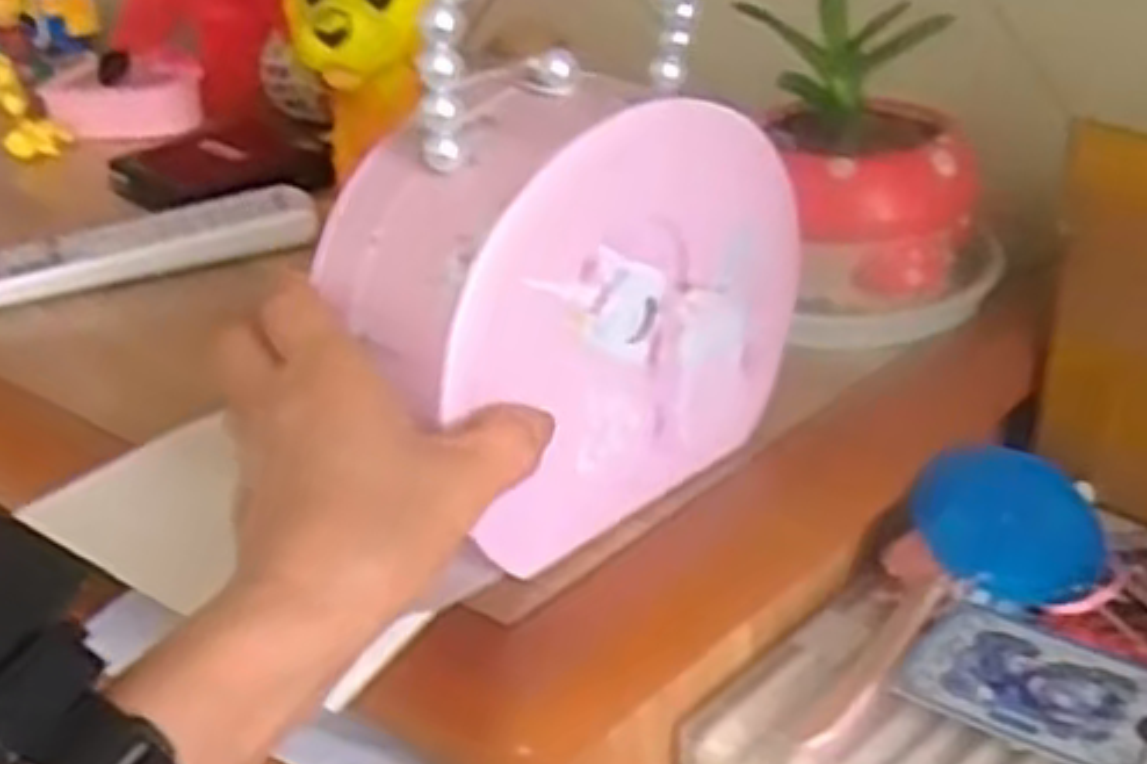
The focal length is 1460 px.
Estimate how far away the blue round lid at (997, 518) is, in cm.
57.9
